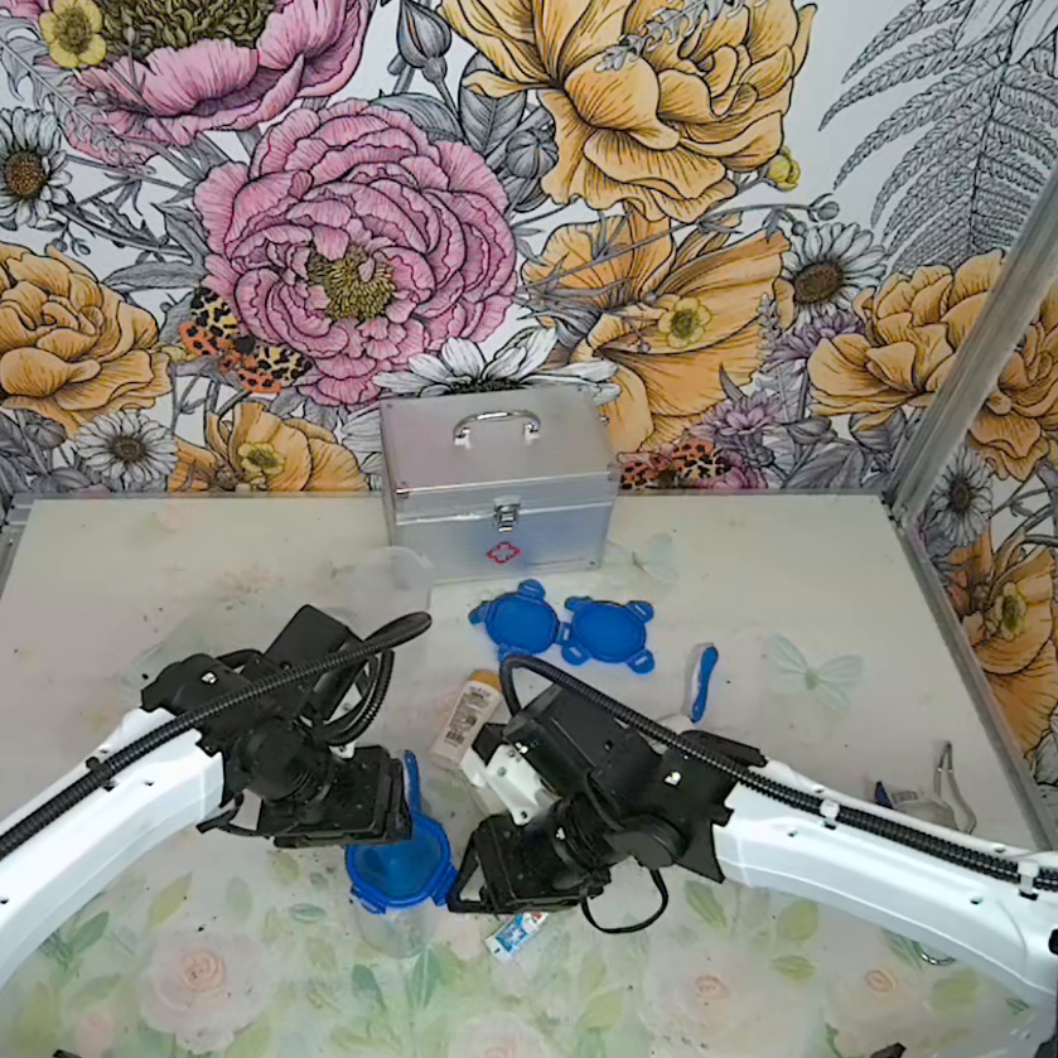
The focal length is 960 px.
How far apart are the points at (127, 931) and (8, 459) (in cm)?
64.4
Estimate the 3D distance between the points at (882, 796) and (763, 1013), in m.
0.249
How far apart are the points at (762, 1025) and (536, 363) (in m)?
0.724
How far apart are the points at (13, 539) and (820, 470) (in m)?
1.051
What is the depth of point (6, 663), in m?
1.082
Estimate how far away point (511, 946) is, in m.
0.869
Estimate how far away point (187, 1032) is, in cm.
82.6
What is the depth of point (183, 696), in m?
0.569
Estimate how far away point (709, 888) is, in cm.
91.1
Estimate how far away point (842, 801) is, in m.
0.537
